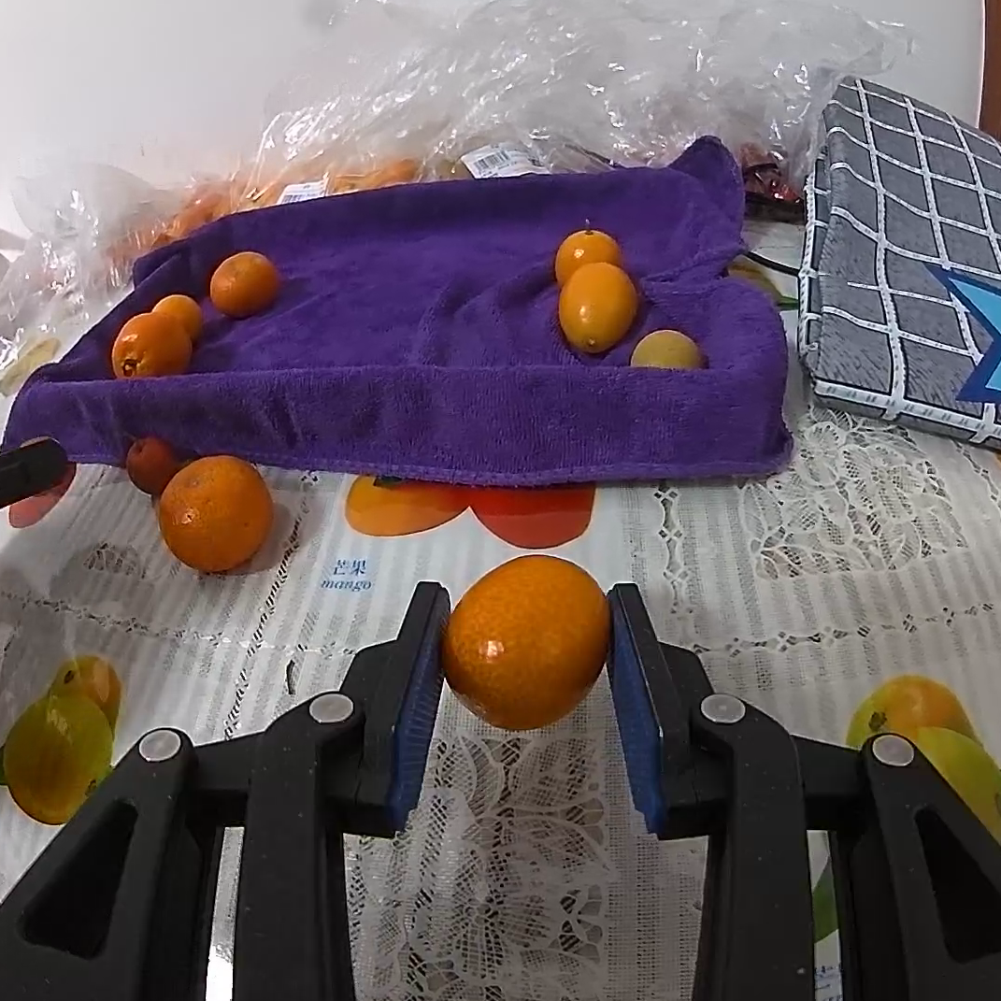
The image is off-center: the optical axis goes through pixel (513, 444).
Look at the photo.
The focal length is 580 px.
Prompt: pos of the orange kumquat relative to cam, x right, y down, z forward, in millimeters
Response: (0, 34, 99)

